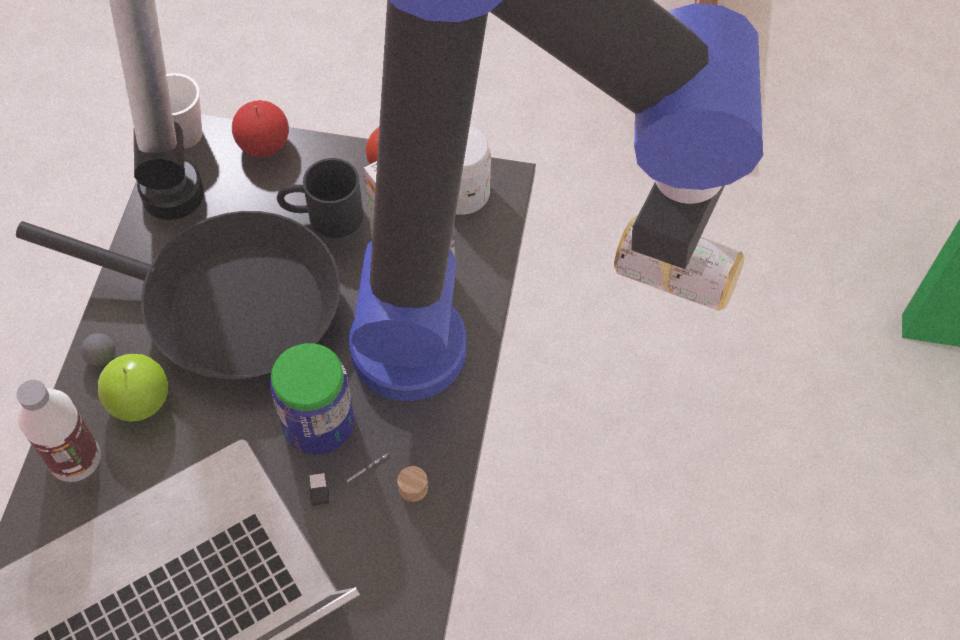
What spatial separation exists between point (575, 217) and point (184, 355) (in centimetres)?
137.2

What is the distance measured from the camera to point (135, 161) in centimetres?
150.7

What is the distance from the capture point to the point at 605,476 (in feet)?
7.84

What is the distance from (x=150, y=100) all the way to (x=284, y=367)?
0.36m

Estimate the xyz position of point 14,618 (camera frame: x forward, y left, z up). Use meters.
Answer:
(1.314, 0.498, -0.320)

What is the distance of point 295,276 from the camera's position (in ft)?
5.07

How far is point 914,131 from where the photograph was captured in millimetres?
2835

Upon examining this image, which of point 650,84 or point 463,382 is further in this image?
point 463,382

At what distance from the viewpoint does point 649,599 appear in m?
2.27

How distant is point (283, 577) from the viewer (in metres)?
1.34

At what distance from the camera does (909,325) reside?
8.228ft

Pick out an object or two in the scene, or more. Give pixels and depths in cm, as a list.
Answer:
- cylinder [412,483]: 138.4 cm
- bottle [57,431]: 130.8 cm

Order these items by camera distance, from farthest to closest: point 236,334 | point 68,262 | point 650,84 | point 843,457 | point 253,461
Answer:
point 68,262 > point 843,457 > point 236,334 > point 253,461 > point 650,84

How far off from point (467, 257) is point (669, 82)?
24.14 inches

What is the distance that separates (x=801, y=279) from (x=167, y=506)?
5.410 feet

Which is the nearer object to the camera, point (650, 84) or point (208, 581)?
point (650, 84)

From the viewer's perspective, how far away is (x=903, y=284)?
2.62 metres

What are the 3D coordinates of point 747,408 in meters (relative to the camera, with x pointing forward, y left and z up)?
(2.468, -0.538, -0.178)
